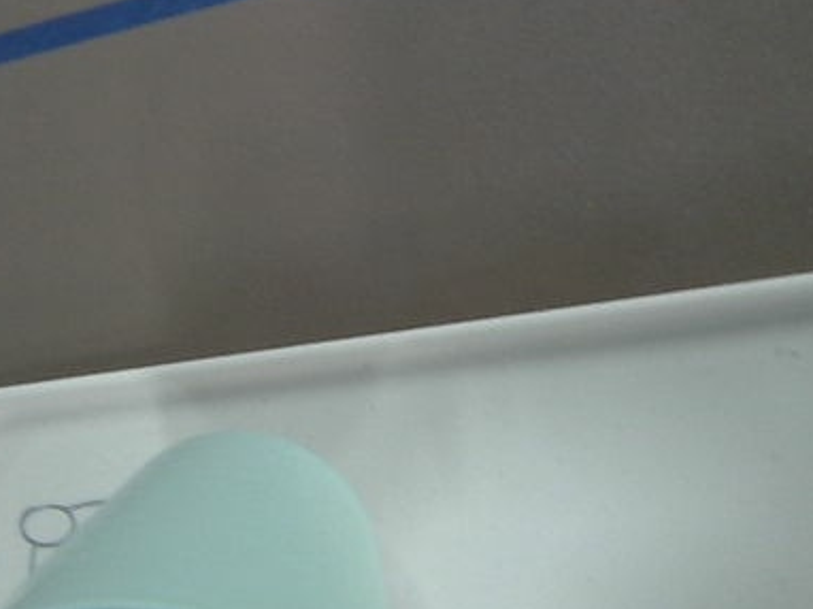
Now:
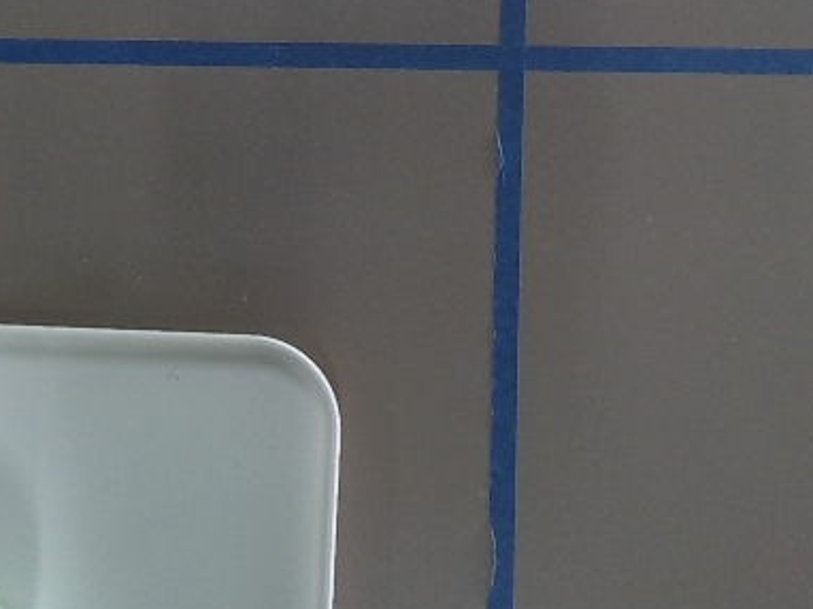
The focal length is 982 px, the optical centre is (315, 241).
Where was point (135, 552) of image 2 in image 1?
out of view
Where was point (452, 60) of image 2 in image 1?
out of view
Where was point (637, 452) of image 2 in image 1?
out of view
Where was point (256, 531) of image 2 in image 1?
out of view
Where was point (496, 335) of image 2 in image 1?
out of view
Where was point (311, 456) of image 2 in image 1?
out of view
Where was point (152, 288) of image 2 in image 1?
[708, 222]
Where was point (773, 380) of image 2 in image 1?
out of view
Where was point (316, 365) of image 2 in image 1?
out of view
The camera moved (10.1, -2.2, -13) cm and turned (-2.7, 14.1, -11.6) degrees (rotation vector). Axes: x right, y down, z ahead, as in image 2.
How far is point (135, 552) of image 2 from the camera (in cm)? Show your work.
Match in image 1: out of view, so can't triangulate
Depth ≈ 38.0 cm
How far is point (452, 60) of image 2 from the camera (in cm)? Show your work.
Match in image 1: out of view, so can't triangulate
Depth ≈ 38.9 cm
